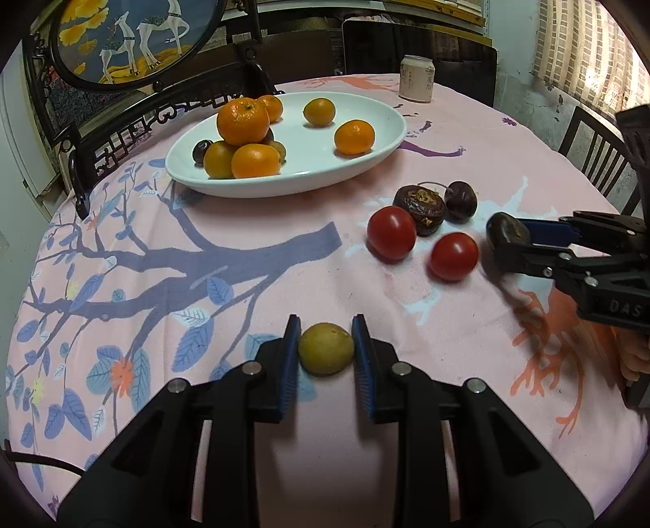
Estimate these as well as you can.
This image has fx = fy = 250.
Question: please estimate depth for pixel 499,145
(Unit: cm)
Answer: Pixel 499,145 sits about 26.3 cm away.

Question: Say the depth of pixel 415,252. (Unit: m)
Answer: 0.157 m.

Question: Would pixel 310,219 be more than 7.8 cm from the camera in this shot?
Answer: yes

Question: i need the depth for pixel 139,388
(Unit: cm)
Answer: Depth: 10.2 cm.

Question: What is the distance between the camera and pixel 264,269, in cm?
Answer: Looks like 15.4 cm.

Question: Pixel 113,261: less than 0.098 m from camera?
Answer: no

